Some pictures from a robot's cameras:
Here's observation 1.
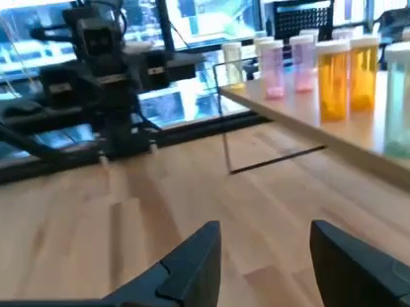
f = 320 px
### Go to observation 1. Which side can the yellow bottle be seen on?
right

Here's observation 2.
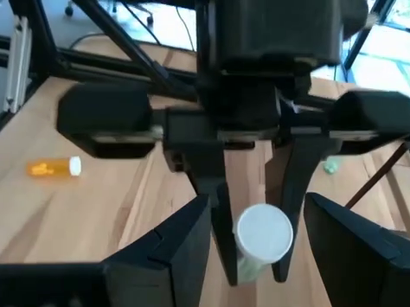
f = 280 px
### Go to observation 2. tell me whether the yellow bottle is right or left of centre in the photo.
left

